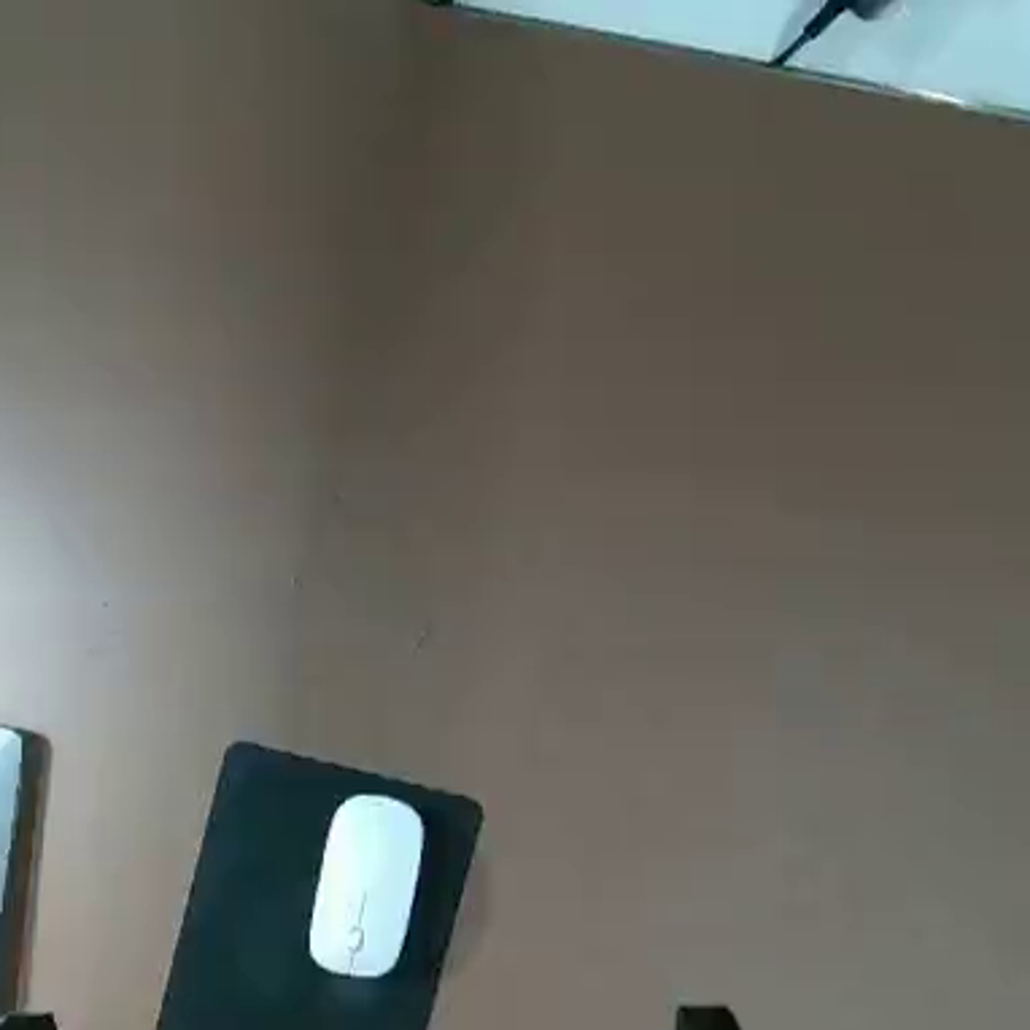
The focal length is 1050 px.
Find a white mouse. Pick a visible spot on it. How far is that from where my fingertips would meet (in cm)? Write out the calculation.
Where the fingertips would meet: at (377, 1014), depth ~ 15.6 cm
White mouse: at (373, 845), depth ~ 63.2 cm
Ahead = object depth - fingertip depth = 63.2 - 15.6 = 47.6 cm
Right of the fingertips ~ -2.9 cm
Down from the fingertips ~ 6.4 cm
Straight-line distance = sqrt(ahead**2 + right**2 + down**2) = sqrt(47.6**2 + (-2.9)**2 + 6.4**2) = 48.1 cm
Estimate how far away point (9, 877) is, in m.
0.64
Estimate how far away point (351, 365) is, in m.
0.63
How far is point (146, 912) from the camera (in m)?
0.64
